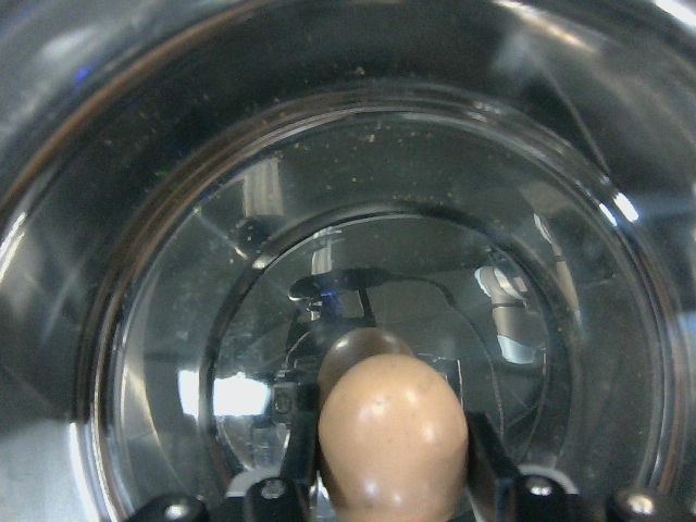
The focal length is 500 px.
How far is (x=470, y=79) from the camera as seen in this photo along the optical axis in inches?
6.36

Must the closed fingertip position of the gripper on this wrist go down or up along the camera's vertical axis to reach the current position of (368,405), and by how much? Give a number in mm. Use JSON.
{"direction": "up", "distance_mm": 20}

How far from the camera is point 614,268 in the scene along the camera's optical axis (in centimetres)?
18.2

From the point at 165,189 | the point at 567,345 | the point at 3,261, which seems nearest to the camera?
the point at 3,261

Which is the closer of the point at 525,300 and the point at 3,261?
the point at 3,261

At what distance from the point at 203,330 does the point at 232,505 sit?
9.3cm

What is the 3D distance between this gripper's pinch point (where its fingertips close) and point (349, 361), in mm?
36

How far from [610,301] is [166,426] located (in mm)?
171

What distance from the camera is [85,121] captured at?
4.64 inches

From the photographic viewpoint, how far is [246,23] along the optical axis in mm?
128

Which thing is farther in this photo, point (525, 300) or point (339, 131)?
point (525, 300)

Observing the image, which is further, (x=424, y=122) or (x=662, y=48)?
(x=424, y=122)

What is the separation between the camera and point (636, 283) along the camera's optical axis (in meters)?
0.178

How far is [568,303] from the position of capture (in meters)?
0.198

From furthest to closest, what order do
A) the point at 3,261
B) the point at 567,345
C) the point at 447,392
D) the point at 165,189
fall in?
1. the point at 567,345
2. the point at 165,189
3. the point at 447,392
4. the point at 3,261

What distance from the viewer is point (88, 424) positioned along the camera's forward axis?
6.47 inches

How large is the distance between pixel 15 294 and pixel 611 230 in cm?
18.4

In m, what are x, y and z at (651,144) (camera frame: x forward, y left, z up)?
(0.147, -0.087, 0.034)

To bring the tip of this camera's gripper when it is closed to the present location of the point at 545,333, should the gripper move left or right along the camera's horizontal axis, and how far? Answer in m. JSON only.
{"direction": "right", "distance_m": 0.067}

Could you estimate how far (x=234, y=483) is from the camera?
0.389 ft

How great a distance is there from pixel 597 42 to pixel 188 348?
168mm

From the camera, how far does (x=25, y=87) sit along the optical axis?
0.101m

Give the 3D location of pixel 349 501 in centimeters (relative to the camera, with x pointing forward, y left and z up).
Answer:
(13.2, 0.1, -6.3)

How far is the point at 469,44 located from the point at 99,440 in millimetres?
173

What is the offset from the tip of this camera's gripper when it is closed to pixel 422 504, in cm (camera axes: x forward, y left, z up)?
(-3.2, -0.6, -0.4)

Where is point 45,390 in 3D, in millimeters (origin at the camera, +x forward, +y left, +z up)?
(143, 88, -37)

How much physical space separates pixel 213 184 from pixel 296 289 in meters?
0.052
